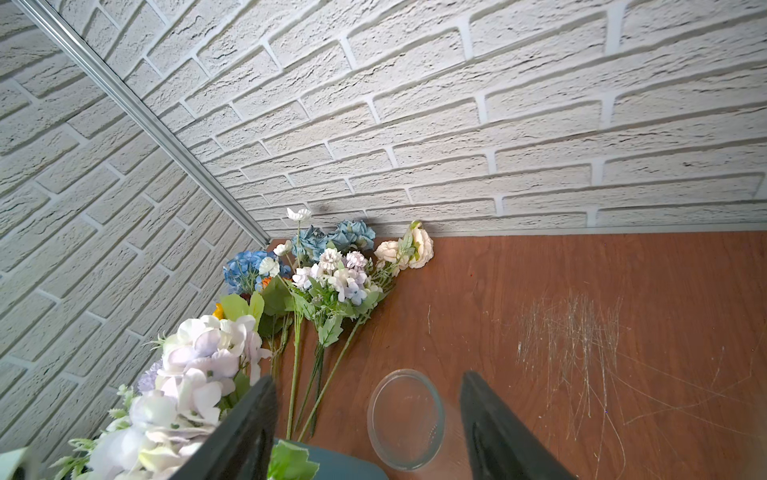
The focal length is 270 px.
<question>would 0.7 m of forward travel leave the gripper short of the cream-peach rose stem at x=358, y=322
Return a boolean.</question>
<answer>false</answer>
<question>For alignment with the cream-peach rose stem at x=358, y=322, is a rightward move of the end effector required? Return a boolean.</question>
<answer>false</answer>
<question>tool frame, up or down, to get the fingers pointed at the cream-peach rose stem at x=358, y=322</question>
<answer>down</answer>
